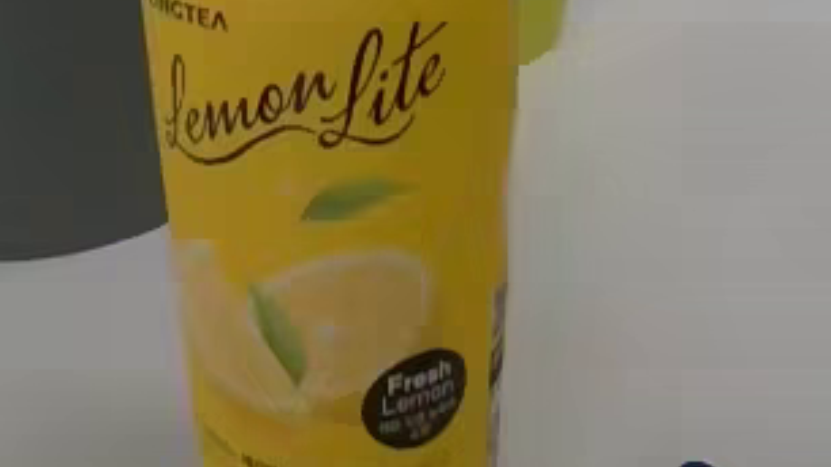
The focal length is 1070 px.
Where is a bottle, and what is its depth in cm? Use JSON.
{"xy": [329, 12], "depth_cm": 15.0}
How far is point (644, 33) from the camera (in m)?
0.53
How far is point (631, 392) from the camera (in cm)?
30.3
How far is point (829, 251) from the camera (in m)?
0.36
